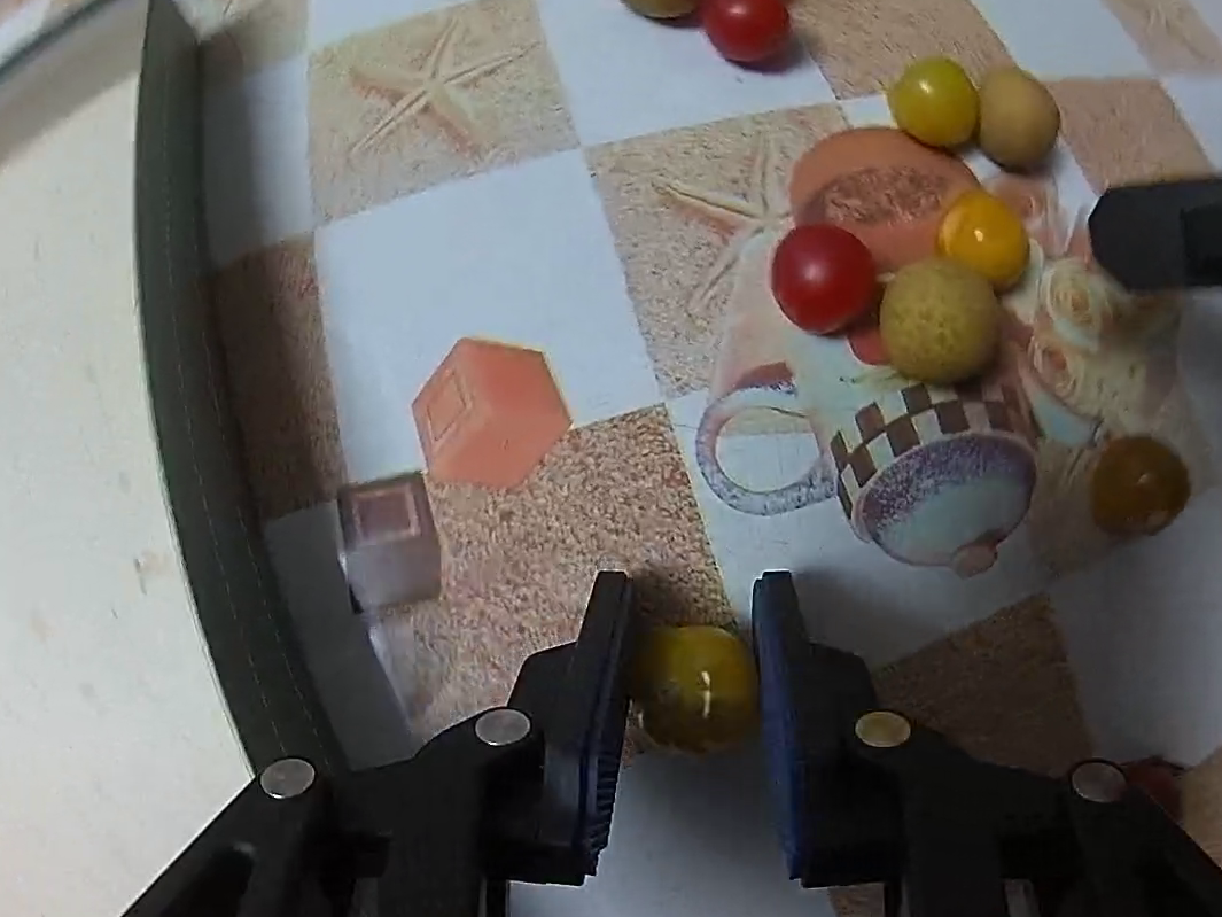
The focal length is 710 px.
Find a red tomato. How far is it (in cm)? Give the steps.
Position in the image: (825, 282)
Edges: (823, 224), (823, 333)
Apparent span = 333 - 224 = 109 px
Physical span ≈ 2.2 cm
Distance = focal length * physical span / apparent span = 710 * 2.2 / 109 = 14.3 cm
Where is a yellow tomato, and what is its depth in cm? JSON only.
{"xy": [985, 235], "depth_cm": 13.9}
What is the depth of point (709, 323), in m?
0.146
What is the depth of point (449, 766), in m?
0.069
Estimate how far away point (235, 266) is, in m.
0.140
